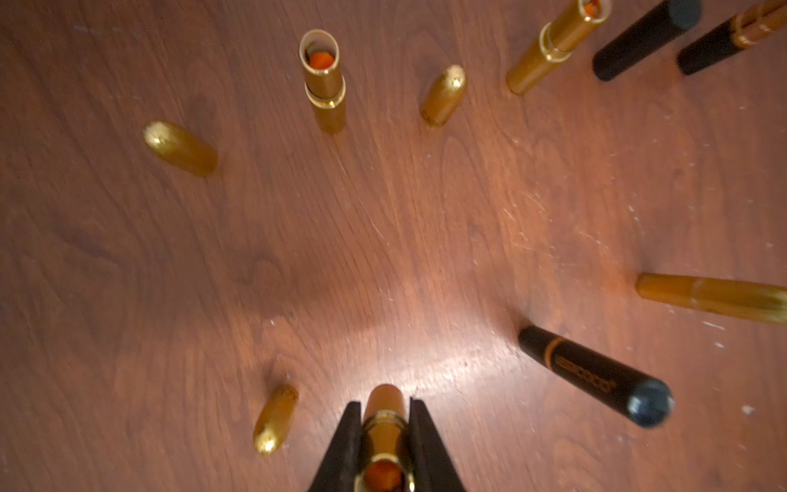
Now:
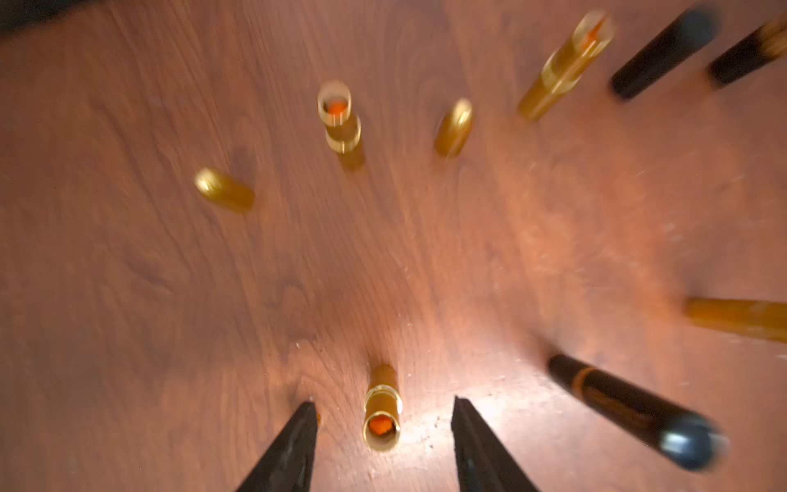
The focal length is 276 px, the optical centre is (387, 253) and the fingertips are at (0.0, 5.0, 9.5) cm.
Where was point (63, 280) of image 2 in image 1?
out of view
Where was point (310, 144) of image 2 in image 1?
[283, 99]
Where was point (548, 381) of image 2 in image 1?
[518, 350]
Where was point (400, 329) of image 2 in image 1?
[381, 304]
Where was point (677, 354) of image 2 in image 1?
[626, 323]
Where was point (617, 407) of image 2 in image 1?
[582, 374]
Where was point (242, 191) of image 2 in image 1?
[203, 150]
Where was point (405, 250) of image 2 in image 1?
[388, 223]
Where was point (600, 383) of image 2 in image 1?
[568, 353]
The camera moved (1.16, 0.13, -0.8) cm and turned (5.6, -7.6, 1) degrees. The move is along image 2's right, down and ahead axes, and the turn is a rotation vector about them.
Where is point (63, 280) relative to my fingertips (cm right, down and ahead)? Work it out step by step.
In image 1: out of view, so can't triangulate
Depth by eye ~ 19.3 cm
Right of the camera ~ -22.7 cm
Down from the camera ~ 1.7 cm
Offset = (right, down, depth) - fingertips = (-22.7, 1.7, 19.3) - (0.0, 5.0, 9.5) = (-22.7, -3.3, 9.8) cm
If I closed now, would that point be between the fingertips? no
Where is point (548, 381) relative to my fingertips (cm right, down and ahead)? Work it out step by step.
In image 1: (518, 350)
Lens distortion: small
Without the rotation = (518, 350) rotated by (-5.6, 7.6, -1) degrees = (575, 388)
Shift in x = 575 - 548 = 27 px
Pixels from centre = 575 - 387 = 188 px
Depth = (focal length * move right - pixels from centre * move ahead) / shift = (276 * 1.16 - 188 * (-0.8)) / 27 = (320.16 - (-150.4)) / 27 = 470.56 / 27 = 17.4 cm
Right of the camera ~ 10.2 cm
Down from the camera ~ 7.5 cm
Offset = (right, down, depth) - fingertips = (10.2, 7.5, 17.4) - (0.0, 5.0, 9.5) = (10.2, 2.5, 7.9) cm
If I closed now, would that point be between the fingertips? no
